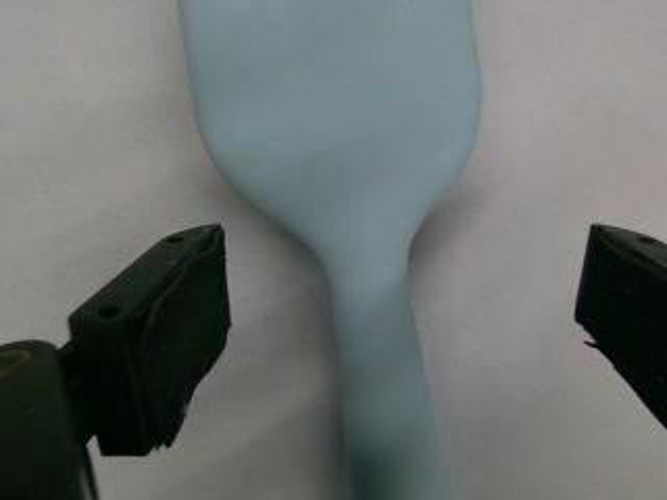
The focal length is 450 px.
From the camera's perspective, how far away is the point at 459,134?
11.1 centimetres

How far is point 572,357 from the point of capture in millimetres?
141

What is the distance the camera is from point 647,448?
14.0cm

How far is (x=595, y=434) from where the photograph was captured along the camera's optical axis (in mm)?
140

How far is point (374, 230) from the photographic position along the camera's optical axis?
112 mm

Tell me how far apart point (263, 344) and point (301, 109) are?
7.1 centimetres

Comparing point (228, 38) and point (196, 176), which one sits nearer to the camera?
point (228, 38)

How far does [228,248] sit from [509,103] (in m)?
0.102

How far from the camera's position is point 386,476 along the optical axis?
0.361 feet

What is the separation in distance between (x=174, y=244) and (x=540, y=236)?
11.2 centimetres

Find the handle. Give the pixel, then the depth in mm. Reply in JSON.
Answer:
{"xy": [386, 365], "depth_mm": 110}

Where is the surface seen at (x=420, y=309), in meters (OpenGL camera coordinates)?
(0.028, -0.019, -0.142)

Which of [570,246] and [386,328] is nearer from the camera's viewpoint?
[386,328]

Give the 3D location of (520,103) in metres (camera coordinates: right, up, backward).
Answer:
(0.062, 0.049, -0.145)

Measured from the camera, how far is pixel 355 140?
109 mm

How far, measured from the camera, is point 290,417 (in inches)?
5.49

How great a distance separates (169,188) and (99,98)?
34mm

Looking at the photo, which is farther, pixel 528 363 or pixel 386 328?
pixel 528 363
